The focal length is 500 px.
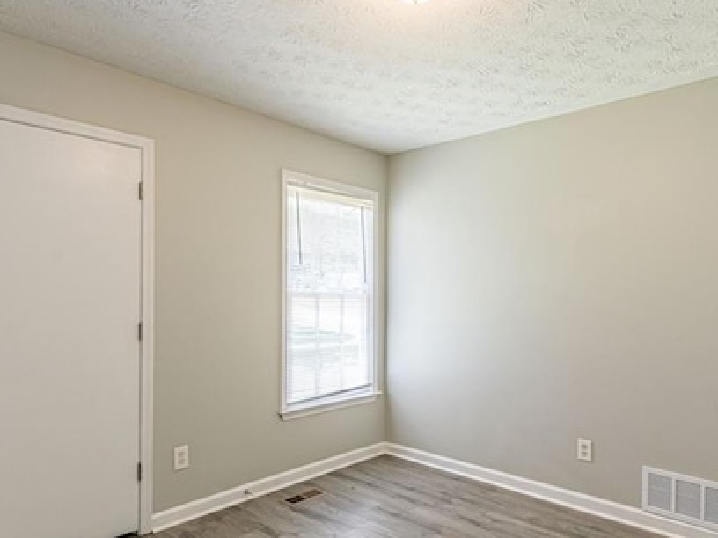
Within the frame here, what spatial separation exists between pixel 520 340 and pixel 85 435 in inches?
101

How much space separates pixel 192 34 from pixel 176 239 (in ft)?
3.64

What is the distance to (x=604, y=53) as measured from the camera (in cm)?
235

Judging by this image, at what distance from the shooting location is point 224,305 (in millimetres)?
3198

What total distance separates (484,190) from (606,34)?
1.45 meters

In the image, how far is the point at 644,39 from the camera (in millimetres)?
2209

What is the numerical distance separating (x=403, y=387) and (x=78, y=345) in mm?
2317

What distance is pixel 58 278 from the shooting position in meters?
2.58

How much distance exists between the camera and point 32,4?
7.37ft

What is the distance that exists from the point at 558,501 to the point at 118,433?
2606 mm

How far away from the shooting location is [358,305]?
401cm

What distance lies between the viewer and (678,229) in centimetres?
263

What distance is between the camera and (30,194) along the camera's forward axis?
2522 mm

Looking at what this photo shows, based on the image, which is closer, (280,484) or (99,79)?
(99,79)

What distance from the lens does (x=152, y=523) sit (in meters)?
2.81

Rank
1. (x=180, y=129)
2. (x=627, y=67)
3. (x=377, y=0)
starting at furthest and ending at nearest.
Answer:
1. (x=180, y=129)
2. (x=627, y=67)
3. (x=377, y=0)

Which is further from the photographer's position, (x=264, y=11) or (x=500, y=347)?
(x=500, y=347)

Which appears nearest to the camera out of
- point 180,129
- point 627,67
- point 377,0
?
point 377,0

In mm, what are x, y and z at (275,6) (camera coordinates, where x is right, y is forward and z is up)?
(-324, 2133, 1058)

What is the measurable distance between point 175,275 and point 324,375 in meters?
1.35

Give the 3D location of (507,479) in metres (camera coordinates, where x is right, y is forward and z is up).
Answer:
(1.03, 3.29, -1.45)

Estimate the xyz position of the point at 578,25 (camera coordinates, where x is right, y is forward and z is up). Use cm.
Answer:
(95, 213, 105)

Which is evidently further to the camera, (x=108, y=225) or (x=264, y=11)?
(x=108, y=225)
